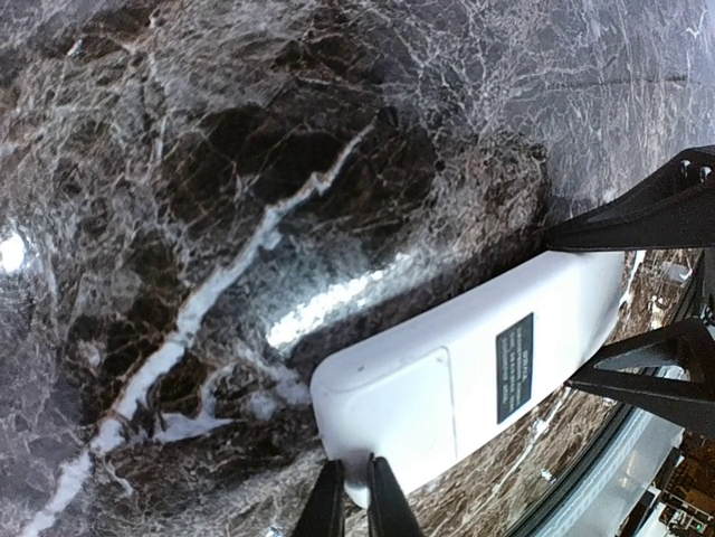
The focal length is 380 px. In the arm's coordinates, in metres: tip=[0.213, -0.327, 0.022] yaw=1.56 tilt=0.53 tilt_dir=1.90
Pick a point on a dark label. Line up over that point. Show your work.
Dark label: pixel (515, 341)
Going straight down, the gripper lands at: (332, 442)
Offset right in the picture ≈ 0.051 m
Offset up in the picture ≈ 0.029 m
Picture right, in the arm's axes = (cos(yaw), sin(yaw)) = (cos(1.56), sin(1.56)) = (0.011, 1.000)
Picture up, in the arm's axes = (-sin(yaw), cos(yaw)) = (-1.000, 0.011)
Move = offset right · picture right + offset up · picture up = 0.051 · (0.011, 1.000) + 0.029 · (-1.000, 0.011) = (-0.028, 0.051) m
Goal = tip + move = (0.213, -0.327) + (-0.028, 0.051) = (0.185, -0.276) m
Distance to move = √((-0.028)² + 0.051²) = 0.058 m
Lined up before the move (within 0.02 m)? 0.058 ≥ 0.02, so no
